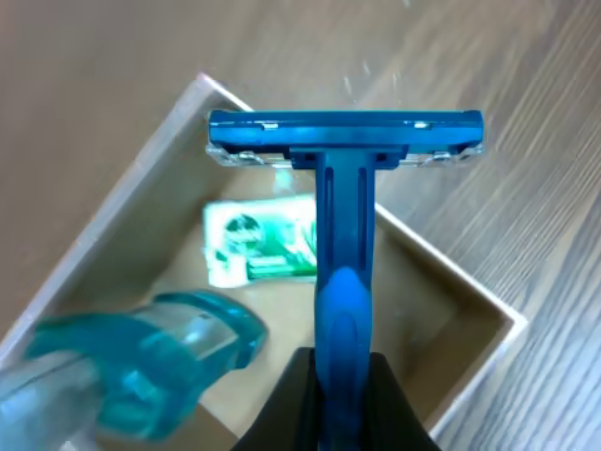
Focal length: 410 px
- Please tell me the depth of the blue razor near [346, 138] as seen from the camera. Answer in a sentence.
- The distance between the camera and the blue razor near [346, 138] comes out to 8 cm.
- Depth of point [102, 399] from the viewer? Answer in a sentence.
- The distance between the camera and point [102, 399] comes out to 16 cm.
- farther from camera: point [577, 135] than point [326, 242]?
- Yes
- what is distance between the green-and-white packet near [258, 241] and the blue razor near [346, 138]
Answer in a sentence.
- Between the green-and-white packet near [258, 241] and the blue razor near [346, 138], the distance is 19 cm.
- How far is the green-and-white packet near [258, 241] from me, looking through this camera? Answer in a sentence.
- The green-and-white packet near [258, 241] sits 26 cm from the camera.
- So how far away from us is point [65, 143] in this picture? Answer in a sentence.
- The distance between the camera and point [65, 143] comes out to 33 cm.
